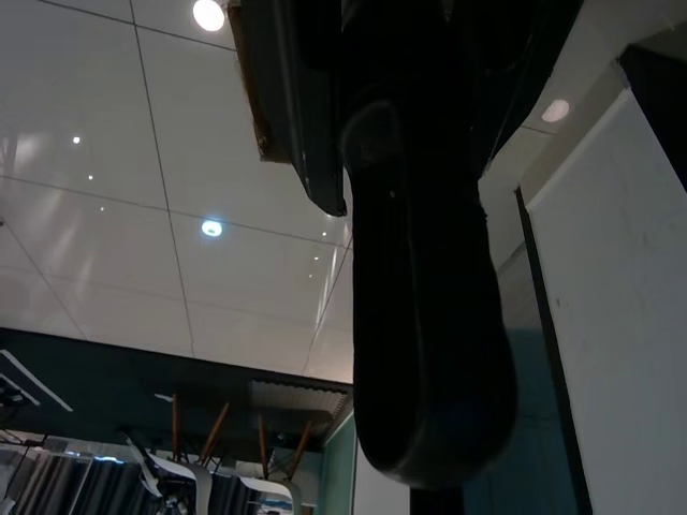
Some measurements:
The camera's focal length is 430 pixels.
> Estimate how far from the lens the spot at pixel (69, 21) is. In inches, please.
Somewhere near 33.0 inches.
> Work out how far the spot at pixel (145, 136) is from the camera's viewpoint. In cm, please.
Its depth is about 104.6 centimetres.
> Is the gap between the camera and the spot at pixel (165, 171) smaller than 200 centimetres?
yes
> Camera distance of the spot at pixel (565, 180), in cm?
91.1 centimetres, roughly.
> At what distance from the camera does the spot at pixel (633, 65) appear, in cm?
Around 78.1 centimetres.
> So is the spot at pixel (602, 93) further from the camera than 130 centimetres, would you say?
no
